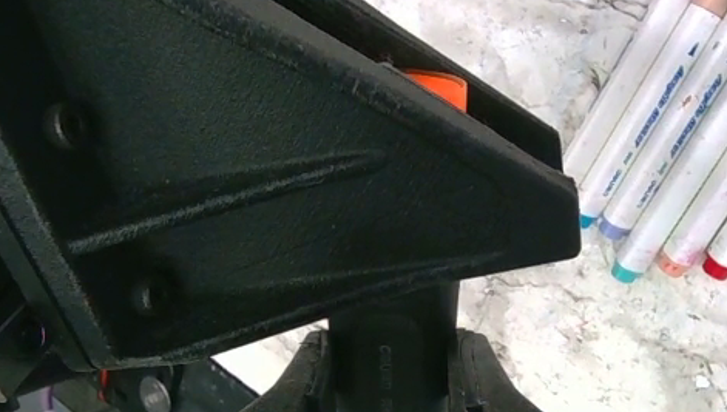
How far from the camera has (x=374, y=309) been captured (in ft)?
0.42

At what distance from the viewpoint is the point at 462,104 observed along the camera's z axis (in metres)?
0.12

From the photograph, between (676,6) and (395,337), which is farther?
(676,6)

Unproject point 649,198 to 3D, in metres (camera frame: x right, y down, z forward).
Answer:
(0.110, -0.003, 0.250)

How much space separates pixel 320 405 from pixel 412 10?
0.24 metres

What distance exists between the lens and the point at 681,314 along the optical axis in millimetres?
254

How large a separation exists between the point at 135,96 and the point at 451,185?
49mm

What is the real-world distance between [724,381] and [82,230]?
24.2 cm

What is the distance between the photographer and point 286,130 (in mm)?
105

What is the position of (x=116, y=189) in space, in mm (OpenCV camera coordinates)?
(-38, -2, 109)

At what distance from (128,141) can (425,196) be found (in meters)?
0.05

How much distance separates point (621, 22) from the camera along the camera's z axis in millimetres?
255

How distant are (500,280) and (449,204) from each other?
201 mm

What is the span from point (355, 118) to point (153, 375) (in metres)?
0.41

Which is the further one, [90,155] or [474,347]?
[474,347]

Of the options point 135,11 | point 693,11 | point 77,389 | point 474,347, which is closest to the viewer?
point 135,11

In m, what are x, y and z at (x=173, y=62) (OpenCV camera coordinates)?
(-0.027, -0.020, 0.101)

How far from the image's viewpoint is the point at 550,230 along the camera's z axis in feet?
0.36

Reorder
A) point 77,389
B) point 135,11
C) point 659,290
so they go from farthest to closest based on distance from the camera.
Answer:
1. point 77,389
2. point 659,290
3. point 135,11

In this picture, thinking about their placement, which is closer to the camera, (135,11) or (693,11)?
(135,11)

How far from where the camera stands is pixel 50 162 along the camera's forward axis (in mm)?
100

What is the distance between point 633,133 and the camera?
0.806 ft

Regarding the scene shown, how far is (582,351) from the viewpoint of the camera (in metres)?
0.28
